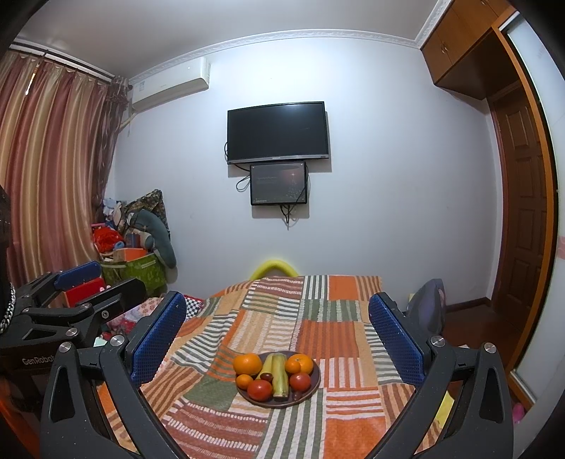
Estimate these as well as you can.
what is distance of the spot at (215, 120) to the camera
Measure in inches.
Estimated at 60.7 in.
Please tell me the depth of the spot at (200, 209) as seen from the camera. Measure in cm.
The spot at (200, 209) sits about 165.2 cm away.
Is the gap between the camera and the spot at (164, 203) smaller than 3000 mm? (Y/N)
Y.
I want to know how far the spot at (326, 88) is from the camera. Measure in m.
Depth: 1.374 m.
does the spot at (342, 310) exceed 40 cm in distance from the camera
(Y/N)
Y.
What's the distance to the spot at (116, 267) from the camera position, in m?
Somewhere near 1.321 m.
